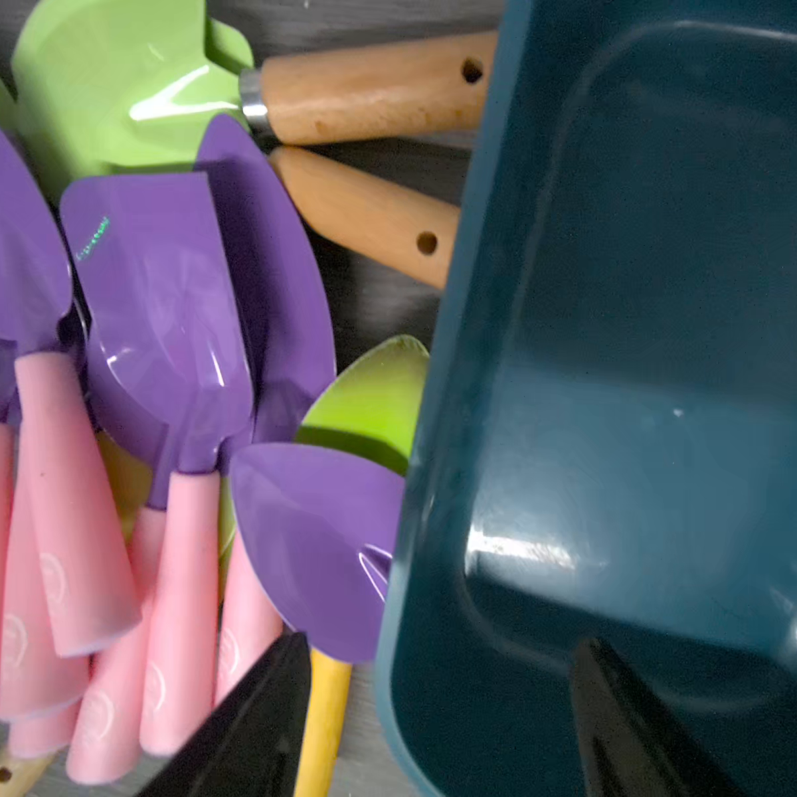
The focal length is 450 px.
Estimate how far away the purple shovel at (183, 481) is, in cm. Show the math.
Real span ≈ 17.4 cm
Endpoints: (137, 175), (213, 675)
Span in pixels = √((213 − 137)² + (675 − 175)²) = 506 px
Depth = focal length × real span / span in pixels = 450 × 17.4 / 506 = 15.5 cm
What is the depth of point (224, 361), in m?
0.163
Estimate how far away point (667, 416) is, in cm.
16.0
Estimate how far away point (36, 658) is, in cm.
15.9
